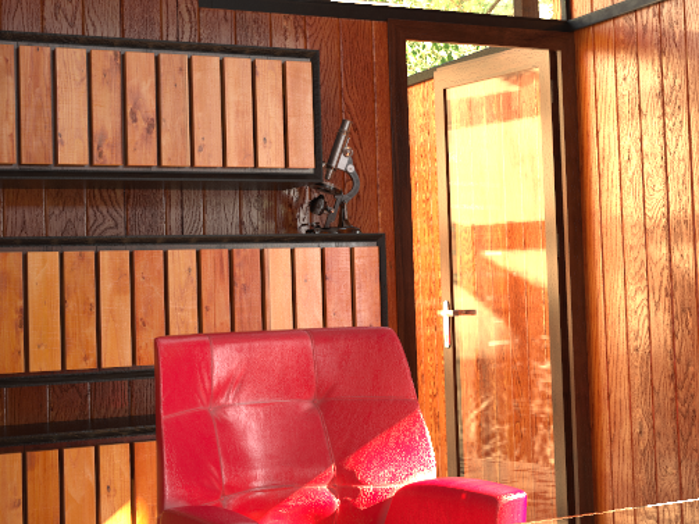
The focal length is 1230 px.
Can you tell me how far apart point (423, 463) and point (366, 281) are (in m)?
1.09

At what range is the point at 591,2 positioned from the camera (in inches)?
168

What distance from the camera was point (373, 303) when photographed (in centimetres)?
364

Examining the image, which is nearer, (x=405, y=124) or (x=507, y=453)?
(x=405, y=124)

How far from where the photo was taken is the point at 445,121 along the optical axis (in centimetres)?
489

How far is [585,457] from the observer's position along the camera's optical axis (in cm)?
432

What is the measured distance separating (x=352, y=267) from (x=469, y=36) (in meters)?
1.03

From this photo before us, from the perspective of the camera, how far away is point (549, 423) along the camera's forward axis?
4.44 metres

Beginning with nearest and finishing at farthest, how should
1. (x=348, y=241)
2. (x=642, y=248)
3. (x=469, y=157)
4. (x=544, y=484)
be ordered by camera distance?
(x=348, y=241), (x=642, y=248), (x=544, y=484), (x=469, y=157)

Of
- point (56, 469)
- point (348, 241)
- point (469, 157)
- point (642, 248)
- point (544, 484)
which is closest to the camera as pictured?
point (56, 469)

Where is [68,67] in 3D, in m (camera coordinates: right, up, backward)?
(-0.75, 0.52, -3.27)

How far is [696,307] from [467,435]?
1282 mm

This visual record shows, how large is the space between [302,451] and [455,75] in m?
2.48

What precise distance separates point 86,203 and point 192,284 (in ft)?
1.49

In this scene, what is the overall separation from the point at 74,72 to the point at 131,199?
0.50m

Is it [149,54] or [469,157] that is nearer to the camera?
[149,54]

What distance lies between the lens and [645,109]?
402 centimetres

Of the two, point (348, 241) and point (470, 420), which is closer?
point (348, 241)

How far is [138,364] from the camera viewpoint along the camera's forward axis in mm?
3328

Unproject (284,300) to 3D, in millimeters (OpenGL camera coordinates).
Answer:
(-185, -110, -3514)

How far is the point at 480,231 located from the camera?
15.5 ft

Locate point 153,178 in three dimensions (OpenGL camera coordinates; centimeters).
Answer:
(-54, 23, -338)

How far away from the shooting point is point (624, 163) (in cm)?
413
